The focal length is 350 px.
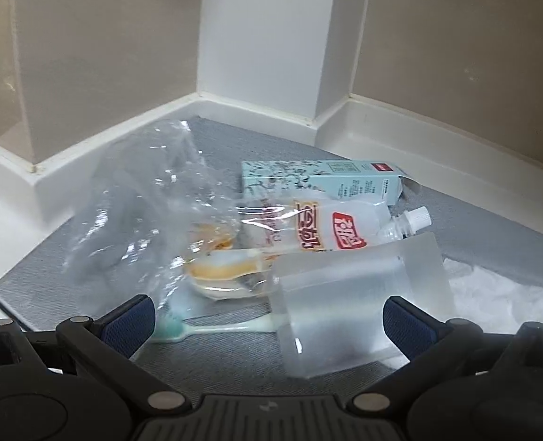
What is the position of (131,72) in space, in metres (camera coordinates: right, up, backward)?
(-0.131, 0.137, -0.287)

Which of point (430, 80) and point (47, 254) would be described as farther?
point (430, 80)

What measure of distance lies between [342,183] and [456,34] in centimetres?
28.0

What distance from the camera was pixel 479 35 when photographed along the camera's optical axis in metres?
0.339

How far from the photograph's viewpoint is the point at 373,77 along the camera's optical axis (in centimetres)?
43.5

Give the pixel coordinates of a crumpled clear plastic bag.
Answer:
(129,211)

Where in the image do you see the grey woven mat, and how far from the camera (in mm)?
[515,244], 292 mm

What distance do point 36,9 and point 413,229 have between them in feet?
1.052

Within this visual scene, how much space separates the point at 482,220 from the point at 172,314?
0.995 feet

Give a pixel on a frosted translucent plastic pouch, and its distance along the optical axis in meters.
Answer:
(355, 301), 0.219 meters

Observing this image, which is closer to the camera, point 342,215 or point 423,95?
point 342,215

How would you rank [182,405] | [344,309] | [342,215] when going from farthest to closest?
1. [342,215]
2. [344,309]
3. [182,405]

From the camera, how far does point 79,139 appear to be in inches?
10.41

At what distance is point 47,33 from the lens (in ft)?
0.628

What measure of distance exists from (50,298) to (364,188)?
25.1 cm

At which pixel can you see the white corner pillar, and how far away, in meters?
(275, 18), 0.312 meters

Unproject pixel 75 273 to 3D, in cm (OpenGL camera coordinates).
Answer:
(-13.2, -3.6, -20.9)

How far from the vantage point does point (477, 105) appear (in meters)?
0.387

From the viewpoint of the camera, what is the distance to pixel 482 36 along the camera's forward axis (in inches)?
13.30

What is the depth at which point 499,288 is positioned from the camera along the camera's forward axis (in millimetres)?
201

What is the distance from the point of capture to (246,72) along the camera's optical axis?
356 millimetres

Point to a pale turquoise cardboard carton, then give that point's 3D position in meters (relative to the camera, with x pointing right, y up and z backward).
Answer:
(327, 178), at (0.045, 0.034, -0.280)
